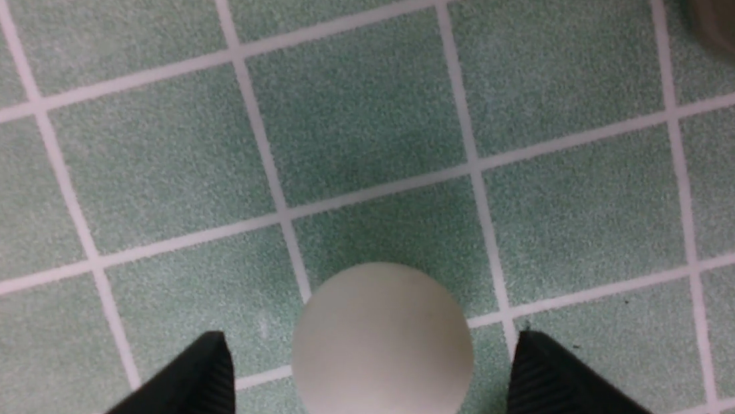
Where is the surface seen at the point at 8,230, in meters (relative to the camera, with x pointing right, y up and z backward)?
(-0.085, -0.006, -0.143)

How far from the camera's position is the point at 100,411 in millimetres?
152

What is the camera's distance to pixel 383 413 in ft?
0.386

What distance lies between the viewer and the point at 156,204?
14.3cm

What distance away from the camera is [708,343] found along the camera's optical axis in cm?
15.6

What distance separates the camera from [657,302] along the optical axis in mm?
153

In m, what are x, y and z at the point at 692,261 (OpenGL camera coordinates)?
(0.081, -0.014, -0.152)

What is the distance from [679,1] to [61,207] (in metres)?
0.151

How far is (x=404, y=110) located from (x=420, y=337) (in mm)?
54

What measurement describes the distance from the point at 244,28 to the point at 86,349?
0.287ft

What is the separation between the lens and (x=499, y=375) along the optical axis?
0.510 feet

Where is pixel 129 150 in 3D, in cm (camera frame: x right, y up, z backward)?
(-5.5, 1.3, -14.0)

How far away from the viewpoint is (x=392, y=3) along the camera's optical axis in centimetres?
13.7

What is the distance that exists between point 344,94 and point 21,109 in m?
0.074

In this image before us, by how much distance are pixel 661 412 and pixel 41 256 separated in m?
0.162

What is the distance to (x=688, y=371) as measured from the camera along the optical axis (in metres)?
0.158

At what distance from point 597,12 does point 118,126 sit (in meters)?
0.113

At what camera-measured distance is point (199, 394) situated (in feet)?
0.307
